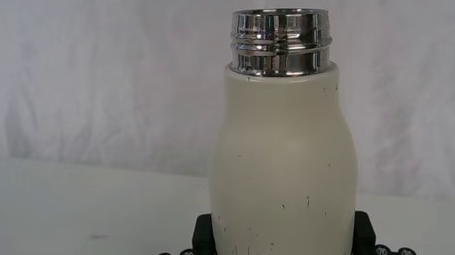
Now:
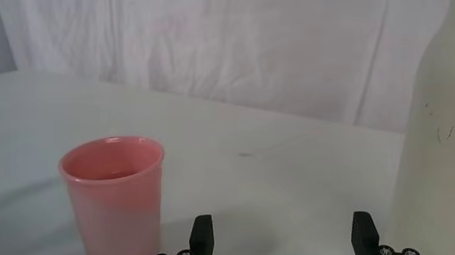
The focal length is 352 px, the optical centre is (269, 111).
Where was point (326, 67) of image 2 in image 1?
[205, 119]
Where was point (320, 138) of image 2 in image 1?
[195, 201]
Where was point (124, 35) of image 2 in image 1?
out of view
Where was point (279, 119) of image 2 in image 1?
[153, 182]
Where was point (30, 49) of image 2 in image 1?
out of view
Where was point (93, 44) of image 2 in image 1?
out of view
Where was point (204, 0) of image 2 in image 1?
[66, 52]
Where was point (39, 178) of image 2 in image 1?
out of view
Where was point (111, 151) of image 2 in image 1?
out of view
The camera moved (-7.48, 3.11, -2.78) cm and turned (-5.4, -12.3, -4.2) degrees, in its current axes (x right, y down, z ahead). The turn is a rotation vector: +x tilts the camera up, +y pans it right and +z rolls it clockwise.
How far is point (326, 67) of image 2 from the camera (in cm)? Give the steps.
Same point in image 1: (205, 119)
Lens distortion: small
Without the rotation = (205, 119) rotated by (5.4, 12.3, 4.2) degrees = (282, 84)
Disparity in x = 282 - 326 = -44 px
Pixels from centre = 282 - 269 = 13 px
Depth = (focal length * move right - pixels from centre * move ahead) / disparity = (352 * (-7.48) - 13 * (-2.78)) / (-44) = (-2632.96 - (-36.14)) / (-44) = -2596.82 / (-44) = 59.0 cm
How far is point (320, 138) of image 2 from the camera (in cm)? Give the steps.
Same point in image 1: (195, 201)
Lens distortion: small
Without the rotation = (195, 201) rotated by (5.4, 12.3, 4.2) degrees = (267, 162)
Disparity in x = 267 - 320 = -53 px
Pixels from centre = 267 - 269 = -2 px
Depth = (focal length * move right - pixels from centre * move ahead) / disparity = (352 * (-7.48) - (-2) * (-2.78)) / (-53) = (-2632.96 - 5.56) / (-53) = -2638.52 / (-53) = 49.8 cm
